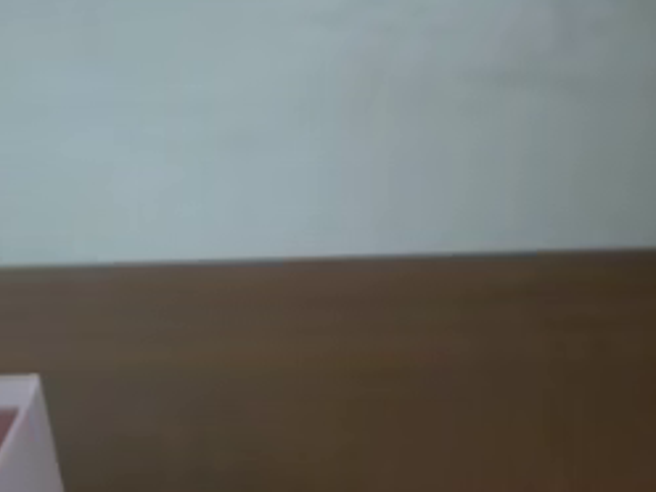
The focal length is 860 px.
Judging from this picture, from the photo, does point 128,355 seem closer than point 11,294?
Yes

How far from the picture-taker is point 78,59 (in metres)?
0.600

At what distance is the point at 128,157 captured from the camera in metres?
0.631

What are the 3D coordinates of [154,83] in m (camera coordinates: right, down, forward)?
(-0.125, -0.118, 0.607)

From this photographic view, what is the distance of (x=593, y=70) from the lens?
0.602 metres

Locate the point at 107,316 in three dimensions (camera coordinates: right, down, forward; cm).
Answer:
(-15.4, 4.8, 59.4)

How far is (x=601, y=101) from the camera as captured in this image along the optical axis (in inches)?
24.07

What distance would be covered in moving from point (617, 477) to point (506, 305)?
17.6 centimetres

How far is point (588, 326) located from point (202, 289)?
266mm

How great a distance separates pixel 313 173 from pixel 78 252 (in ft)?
0.645

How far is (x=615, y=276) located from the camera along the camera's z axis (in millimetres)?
620

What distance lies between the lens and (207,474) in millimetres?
442

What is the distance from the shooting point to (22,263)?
67.0cm

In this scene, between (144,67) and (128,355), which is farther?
(144,67)

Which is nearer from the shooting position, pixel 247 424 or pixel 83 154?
pixel 247 424

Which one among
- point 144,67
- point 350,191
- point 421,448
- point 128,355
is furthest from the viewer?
point 350,191

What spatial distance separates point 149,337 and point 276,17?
0.770 ft

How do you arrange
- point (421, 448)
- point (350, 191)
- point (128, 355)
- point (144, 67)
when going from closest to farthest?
point (421, 448)
point (128, 355)
point (144, 67)
point (350, 191)

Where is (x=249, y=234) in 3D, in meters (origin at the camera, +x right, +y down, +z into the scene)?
(-0.060, -0.010, 0.658)

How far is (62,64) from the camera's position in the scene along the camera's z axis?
0.602 metres

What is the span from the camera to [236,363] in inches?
21.07

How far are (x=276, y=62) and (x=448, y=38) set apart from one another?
0.121 meters

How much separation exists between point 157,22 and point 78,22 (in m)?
0.057
